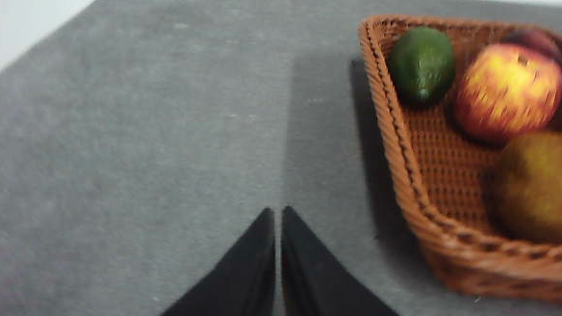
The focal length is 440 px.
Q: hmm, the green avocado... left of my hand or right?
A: Right
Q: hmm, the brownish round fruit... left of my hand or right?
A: Right
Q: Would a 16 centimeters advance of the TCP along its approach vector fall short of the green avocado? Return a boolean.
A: True
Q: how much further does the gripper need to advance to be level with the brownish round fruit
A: 10.9 centimeters
